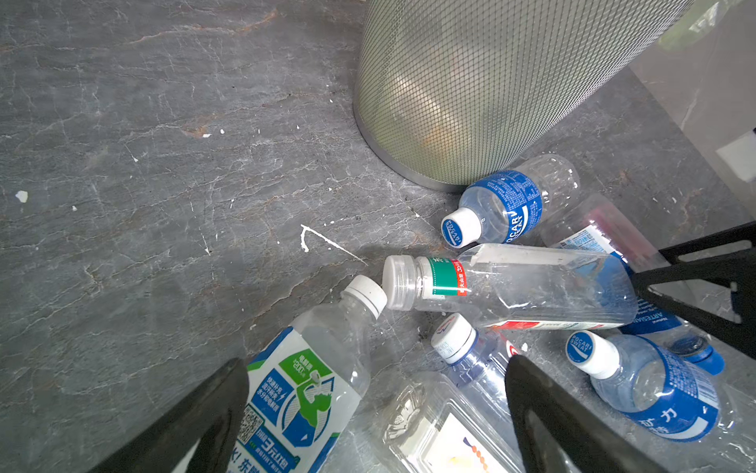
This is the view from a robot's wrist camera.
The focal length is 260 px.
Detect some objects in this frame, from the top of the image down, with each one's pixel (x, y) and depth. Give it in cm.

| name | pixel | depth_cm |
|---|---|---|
| metal mesh trash bin | [448, 93] | 20.5 |
| plastic bottle | [501, 207] | 23.3 |
| clear plastic container | [596, 211] | 26.1 |
| plastic bottle | [595, 224] | 25.5 |
| plastic bottle | [506, 286] | 20.0 |
| plastic bottle | [477, 360] | 18.5 |
| plastic bottle | [306, 386] | 13.7 |
| clear plastic container | [431, 426] | 14.8 |

